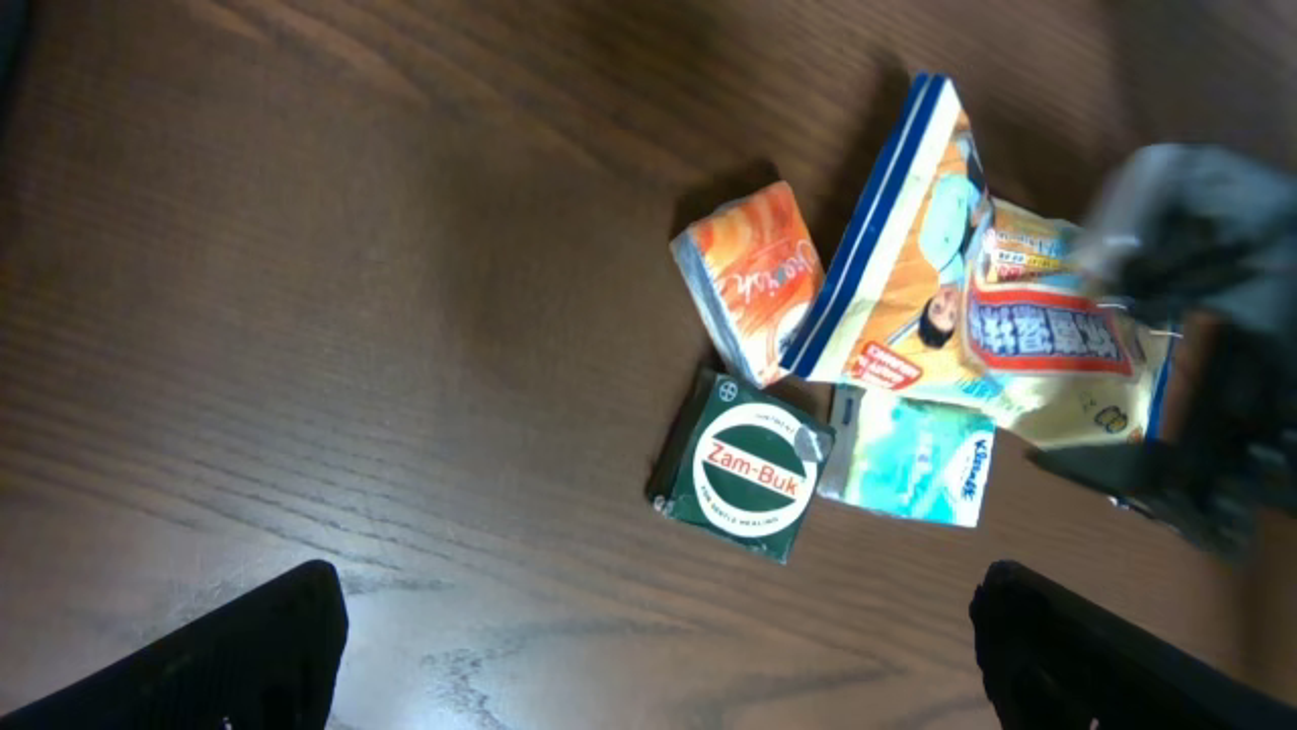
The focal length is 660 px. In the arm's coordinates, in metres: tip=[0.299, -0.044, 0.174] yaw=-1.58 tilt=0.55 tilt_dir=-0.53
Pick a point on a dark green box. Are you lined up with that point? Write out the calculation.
Dark green box: pixel (744, 455)
Spot straight below the gripper: (520, 455)
Error right in the picture ≈ 0.088 m
Error up in the picture ≈ 0.001 m
Picture right, in the arm's axes = (cos(yaw), sin(yaw)) = (cos(-1.58), sin(-1.58)) = (-0.009, -1.000)
Picture up, in the arm's axes = (-sin(yaw), cos(yaw)) = (1.000, -0.009)
Move = error right * picture right + error up * picture up = 0.088 * (-0.009, -1.000) + 0.001 * (1.000, -0.009) = (0.000, -0.088) m
New position = tip + move = (0.299, -0.044) + (0.000, -0.088) = (0.299, -0.132) m
Length of the move = sqrt(0.000^2 + (-0.088)^2) = 0.088 m
Lined up (within 0.02 m)? 0.088 >= 0.02, so no
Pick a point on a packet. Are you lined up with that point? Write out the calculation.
Packet: pixel (744, 254)
Spot straight below the gripper: (520, 455)
Error right in the picture ≈ 0.084 m
Error up in the picture ≈ 0.082 m
Picture right, in the arm's axes = (cos(yaw), sin(yaw)) = (cos(-1.58), sin(-1.58)) = (-0.009, -1.000)
Picture up, in the arm's axes = (-sin(yaw), cos(yaw)) = (1.000, -0.009)
Move = error right * picture right + error up * picture up = 0.084 * (-0.009, -1.000) + 0.082 * (1.000, -0.009) = (0.081, -0.085) m
New position = tip + move = (0.299, -0.044) + (0.081, -0.085) = (0.380, -0.129) m
Length of the move = sqrt(0.081^2 + (-0.085)^2) = 0.117 m
Lined up (within 0.02 m)? 0.117 >= 0.02, so no
